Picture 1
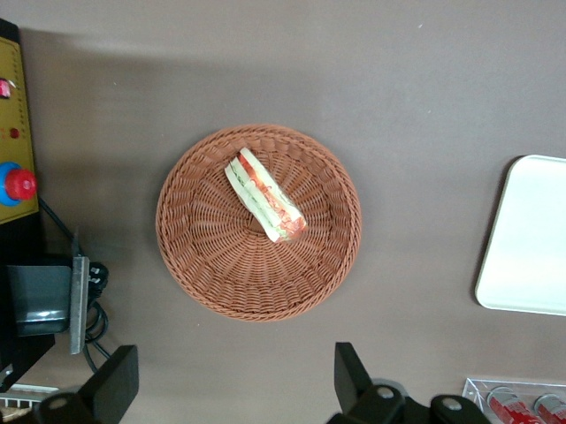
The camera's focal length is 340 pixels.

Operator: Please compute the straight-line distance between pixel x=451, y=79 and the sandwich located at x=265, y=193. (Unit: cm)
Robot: Between pixel x=451, y=79 and the sandwich located at x=265, y=193, the distance is 33.3 centimetres.
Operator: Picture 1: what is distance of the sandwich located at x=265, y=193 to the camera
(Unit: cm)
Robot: From where the picture was taken, the sandwich located at x=265, y=193 is about 44.2 centimetres away.
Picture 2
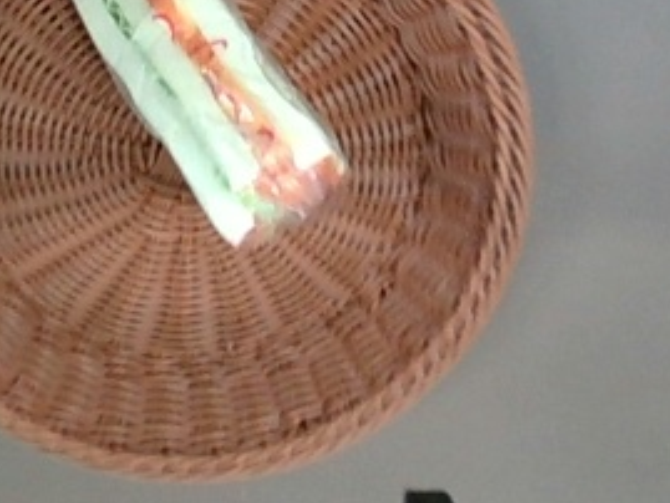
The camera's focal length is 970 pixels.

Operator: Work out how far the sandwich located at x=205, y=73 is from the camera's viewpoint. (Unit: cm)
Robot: The sandwich located at x=205, y=73 sits 34.4 centimetres from the camera.
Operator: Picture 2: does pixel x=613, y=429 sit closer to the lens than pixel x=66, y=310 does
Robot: nope
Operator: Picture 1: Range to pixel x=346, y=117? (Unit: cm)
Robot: The camera sees pixel x=346, y=117 at a depth of 51.7 centimetres.
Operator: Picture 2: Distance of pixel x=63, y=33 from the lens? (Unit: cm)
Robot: The z-distance from the camera to pixel x=63, y=33 is 41.2 centimetres.
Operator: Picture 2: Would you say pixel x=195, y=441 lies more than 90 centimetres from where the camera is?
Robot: nope
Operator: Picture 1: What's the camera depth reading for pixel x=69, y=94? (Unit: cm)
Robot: Along the camera's viewing axis, pixel x=69, y=94 is 49.5 centimetres out.
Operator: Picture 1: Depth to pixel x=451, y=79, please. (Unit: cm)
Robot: Pixel x=451, y=79 appears at a camera distance of 51.1 centimetres.
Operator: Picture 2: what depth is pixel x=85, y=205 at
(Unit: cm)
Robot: Looking through the camera, pixel x=85, y=205 is about 44.7 centimetres away.
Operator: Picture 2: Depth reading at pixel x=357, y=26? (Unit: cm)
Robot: Looking through the camera, pixel x=357, y=26 is about 42.6 centimetres away.
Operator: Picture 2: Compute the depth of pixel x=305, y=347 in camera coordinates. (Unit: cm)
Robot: The picture puts pixel x=305, y=347 at a depth of 47.9 centimetres.
